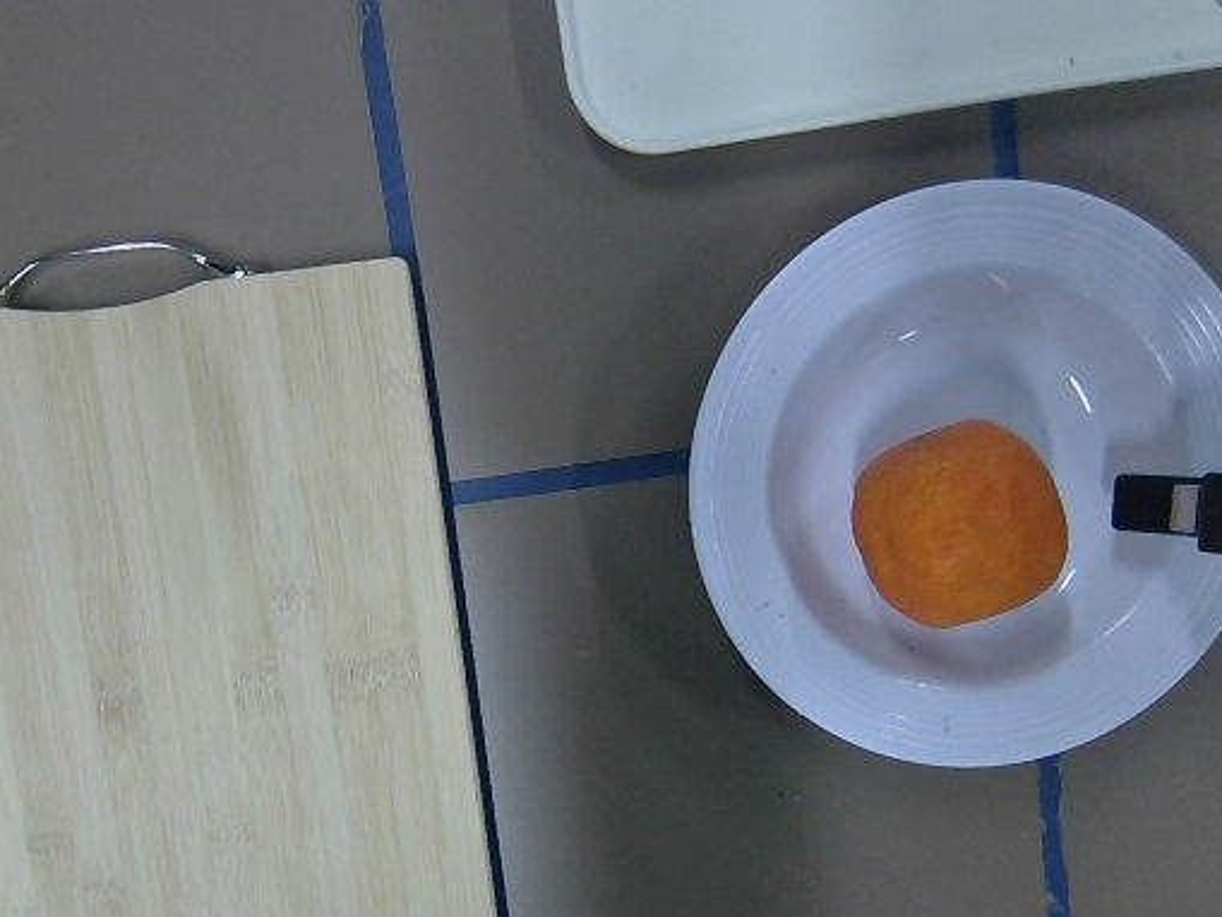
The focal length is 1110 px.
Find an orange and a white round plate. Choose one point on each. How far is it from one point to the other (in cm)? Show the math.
Orange: pixel (959, 522), depth: about 39.9 cm
White round plate: pixel (1028, 306), depth: about 43.1 cm
Offset in the image plane: about 9.4 cm
Depth offset = 43.1 - 39.9 = 3.2 cm
Distance = sqrt(offset in the image plane^2 + depth offset^2) = sqrt(9.4^2 + 3.2^2) = 9.9 cm
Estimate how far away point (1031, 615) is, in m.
0.457
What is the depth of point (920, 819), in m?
0.477
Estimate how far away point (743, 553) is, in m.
0.431
